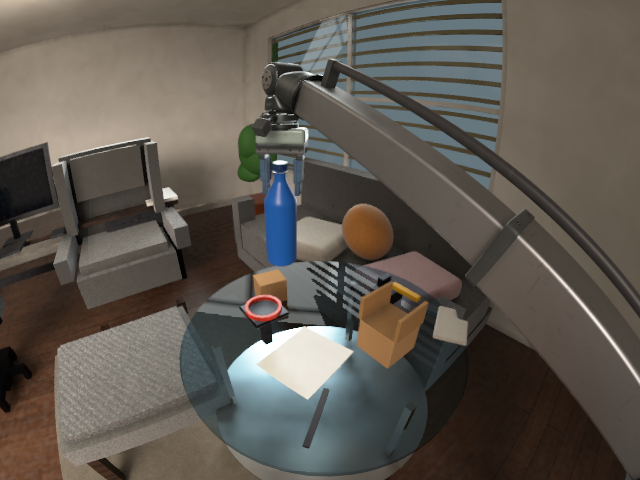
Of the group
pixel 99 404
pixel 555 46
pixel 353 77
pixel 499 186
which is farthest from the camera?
pixel 499 186

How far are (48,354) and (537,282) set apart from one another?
2.603 m

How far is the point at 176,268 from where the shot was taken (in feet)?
6.023

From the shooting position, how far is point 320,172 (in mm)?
2645

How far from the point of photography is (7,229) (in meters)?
1.584

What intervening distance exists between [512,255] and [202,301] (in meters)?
2.285

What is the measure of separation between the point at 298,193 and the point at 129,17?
3.599m

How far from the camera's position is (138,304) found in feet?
6.763

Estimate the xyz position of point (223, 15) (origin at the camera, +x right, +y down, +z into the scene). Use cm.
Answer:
(-120.6, -280.7, 280.2)

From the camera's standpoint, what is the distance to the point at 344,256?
6.669ft

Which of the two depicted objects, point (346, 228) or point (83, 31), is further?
point (83, 31)

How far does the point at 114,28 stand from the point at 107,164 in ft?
7.809

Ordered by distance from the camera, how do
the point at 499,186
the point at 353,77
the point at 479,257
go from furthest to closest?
the point at 499,186 > the point at 353,77 > the point at 479,257

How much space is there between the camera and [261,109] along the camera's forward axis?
365.3 cm

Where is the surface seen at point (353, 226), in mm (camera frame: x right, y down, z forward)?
(211, -85, 1846)

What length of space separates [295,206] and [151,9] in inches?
133.58

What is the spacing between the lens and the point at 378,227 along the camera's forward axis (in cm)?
184.9

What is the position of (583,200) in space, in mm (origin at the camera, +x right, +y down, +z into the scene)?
(1529, -229, 1218)

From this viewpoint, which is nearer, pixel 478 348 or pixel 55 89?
pixel 478 348

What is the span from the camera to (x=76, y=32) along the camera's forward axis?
6.601 ft

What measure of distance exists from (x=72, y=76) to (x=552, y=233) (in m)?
4.893

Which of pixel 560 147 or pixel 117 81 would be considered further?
pixel 117 81

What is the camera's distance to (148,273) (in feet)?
5.606
